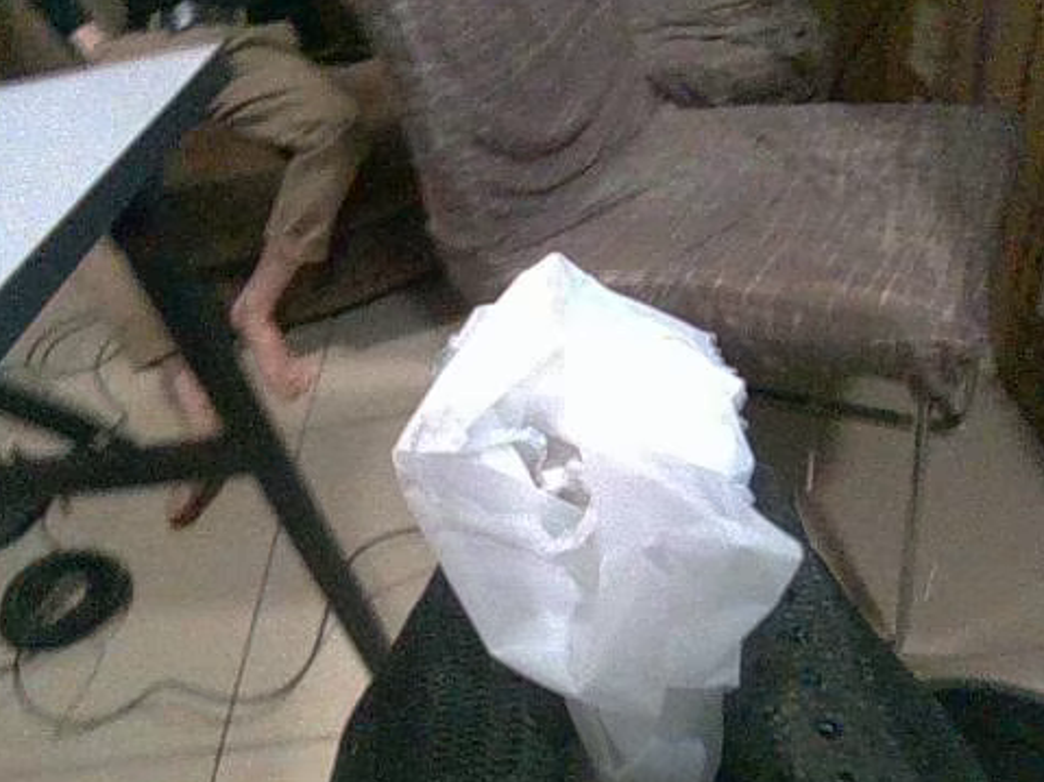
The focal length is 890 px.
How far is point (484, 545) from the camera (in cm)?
6.4
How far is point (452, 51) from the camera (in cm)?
71.8
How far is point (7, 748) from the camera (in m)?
0.972
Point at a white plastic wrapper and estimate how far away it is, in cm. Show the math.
Location: (576, 460)
Edge pixels: (496, 303), (721, 707)
Size in pixels = √((721 - 496)² + (707 - 303)²) = 462 px
Real size ≈ 3.6 cm
Distance from the camera = focal length · real size / size in pixels = 890 · 3.6 / 462 = 6.9 cm
